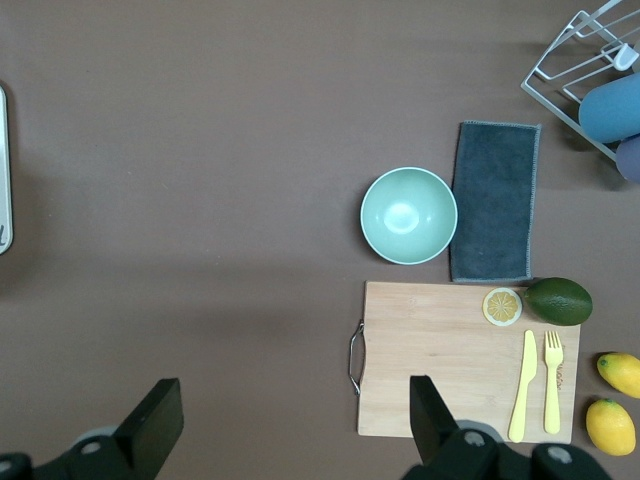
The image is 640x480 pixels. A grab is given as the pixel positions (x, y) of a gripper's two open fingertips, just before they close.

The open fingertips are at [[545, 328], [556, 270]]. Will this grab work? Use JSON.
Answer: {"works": true}

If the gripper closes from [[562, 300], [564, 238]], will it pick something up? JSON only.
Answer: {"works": false, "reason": "finger_hits_object"}

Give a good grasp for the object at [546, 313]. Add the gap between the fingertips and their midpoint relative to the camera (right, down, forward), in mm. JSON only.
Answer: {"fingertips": [[543, 328], [563, 270]], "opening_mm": 87, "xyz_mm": [328, 83, 544]}

